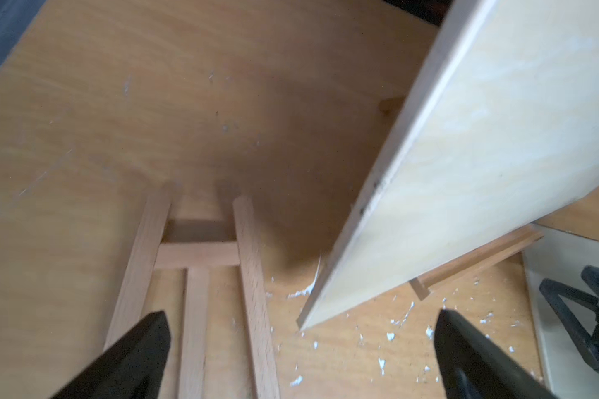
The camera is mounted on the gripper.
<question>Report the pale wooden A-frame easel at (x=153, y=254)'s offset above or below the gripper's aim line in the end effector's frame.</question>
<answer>It's 2.6in down.</answer>
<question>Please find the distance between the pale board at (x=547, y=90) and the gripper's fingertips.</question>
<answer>roughly 4.8in</answer>
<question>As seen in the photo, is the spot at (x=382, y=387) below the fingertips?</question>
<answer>Yes.</answer>
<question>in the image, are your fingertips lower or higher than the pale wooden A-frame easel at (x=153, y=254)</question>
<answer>The fingertips are lower in the image.</answer>
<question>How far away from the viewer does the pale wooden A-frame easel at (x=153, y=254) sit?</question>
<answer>Around 8.5in.</answer>
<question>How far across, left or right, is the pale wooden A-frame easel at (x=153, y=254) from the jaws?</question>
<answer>Should be 4.4in left.</answer>
